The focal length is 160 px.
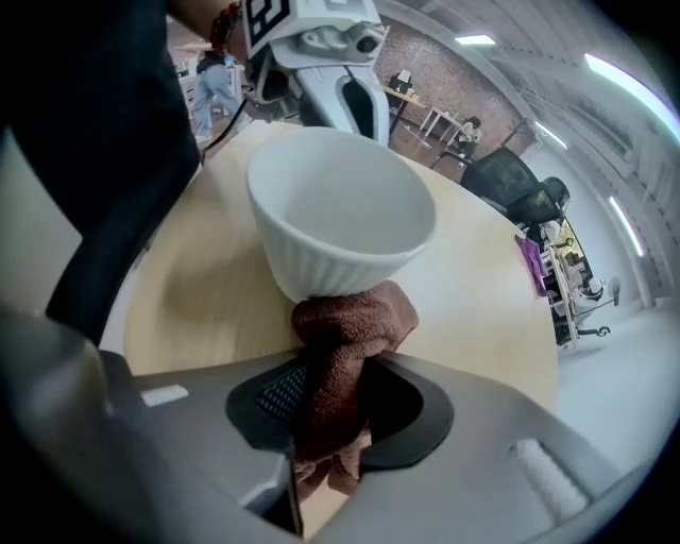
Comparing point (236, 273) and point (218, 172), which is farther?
point (218, 172)

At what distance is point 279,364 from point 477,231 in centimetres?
41.0

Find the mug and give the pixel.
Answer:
(335, 224)

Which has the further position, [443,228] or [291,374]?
[443,228]

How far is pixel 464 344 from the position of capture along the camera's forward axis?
0.168m

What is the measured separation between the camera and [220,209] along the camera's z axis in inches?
5.69

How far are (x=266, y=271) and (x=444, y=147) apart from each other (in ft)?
16.820

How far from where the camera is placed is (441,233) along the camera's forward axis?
23.7cm

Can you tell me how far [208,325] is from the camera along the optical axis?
10.3cm

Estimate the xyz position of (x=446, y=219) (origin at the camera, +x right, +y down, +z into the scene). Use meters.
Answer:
(0.192, -0.090, 0.259)

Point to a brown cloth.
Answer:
[345, 352]

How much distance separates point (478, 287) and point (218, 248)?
358mm

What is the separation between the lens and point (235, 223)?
143 mm

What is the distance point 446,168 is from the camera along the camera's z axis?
2504mm

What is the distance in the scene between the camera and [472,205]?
0.326 m

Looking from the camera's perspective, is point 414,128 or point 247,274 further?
point 414,128

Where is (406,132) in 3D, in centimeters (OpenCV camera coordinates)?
(137.6, -295.2, 271.6)

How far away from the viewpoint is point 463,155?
9.853 feet

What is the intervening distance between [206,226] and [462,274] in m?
0.342
